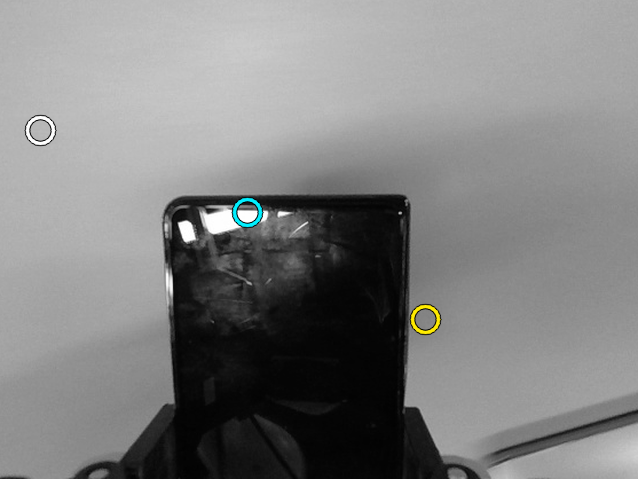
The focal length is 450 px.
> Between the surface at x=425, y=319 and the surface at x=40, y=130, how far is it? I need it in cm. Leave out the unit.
25.7
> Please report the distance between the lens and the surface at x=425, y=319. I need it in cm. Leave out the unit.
29.6
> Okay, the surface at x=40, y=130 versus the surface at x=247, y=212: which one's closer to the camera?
surface at x=247, y=212
